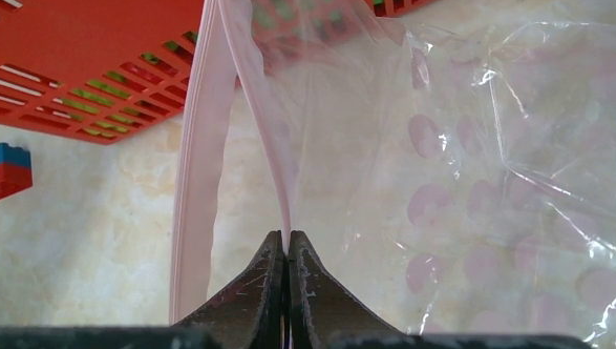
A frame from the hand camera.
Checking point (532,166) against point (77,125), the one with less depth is point (532,166).
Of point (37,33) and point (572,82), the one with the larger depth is point (572,82).
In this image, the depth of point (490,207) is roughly 303 mm.
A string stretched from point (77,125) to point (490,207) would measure 315 mm.
